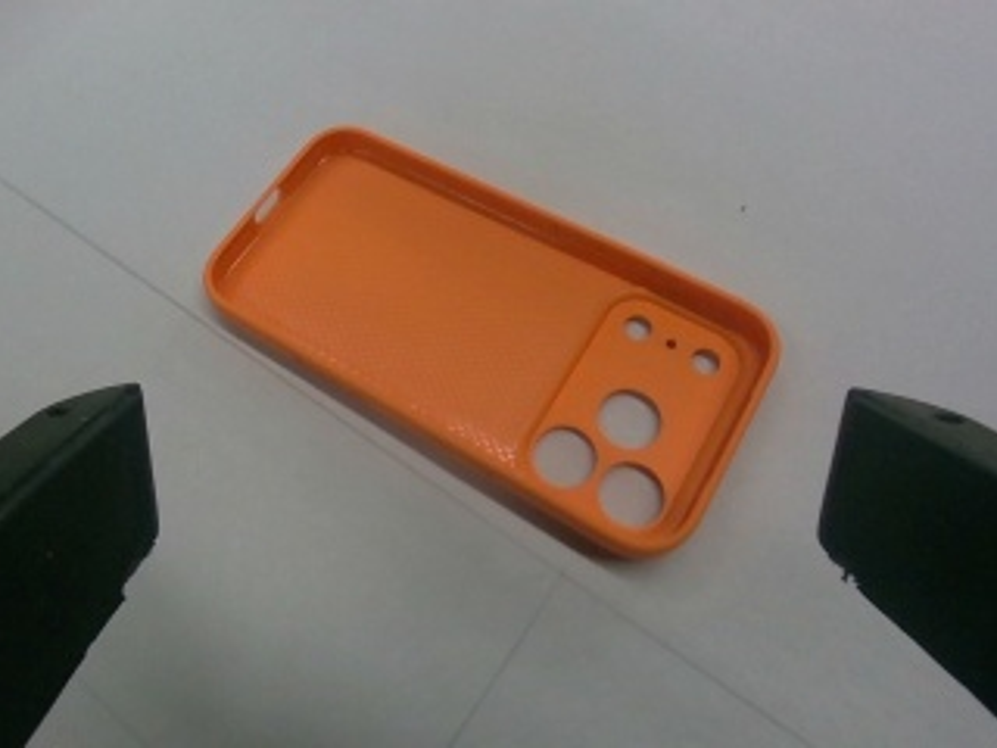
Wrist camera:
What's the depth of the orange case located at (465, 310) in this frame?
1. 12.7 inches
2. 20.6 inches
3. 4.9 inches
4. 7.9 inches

4.

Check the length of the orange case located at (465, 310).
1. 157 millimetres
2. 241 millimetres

1.

